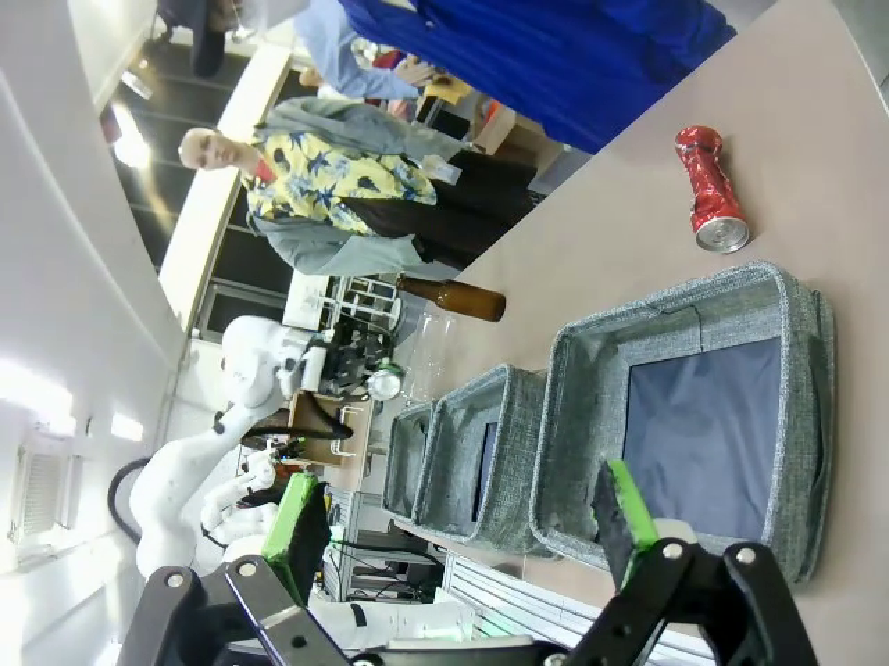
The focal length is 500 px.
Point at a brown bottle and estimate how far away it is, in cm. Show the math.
Position in the image: (454, 294)
Edges: (398, 281), (504, 310)
Size in the image = √((504 − 398)² + (310 − 281)²) = 110 px
True size ≈ 19.2 cm
Distance from the camera = focal length × true size ÷ size in the image = 500 × 19.2 ÷ 110 = 87.3 cm
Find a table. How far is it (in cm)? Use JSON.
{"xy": [813, 132], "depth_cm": 32.7}
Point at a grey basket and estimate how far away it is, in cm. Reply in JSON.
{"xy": [582, 418], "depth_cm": 52.9}
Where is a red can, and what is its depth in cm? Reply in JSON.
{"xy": [711, 208], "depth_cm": 39.0}
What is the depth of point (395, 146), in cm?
147.0
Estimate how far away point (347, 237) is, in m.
1.653
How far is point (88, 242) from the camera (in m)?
2.600
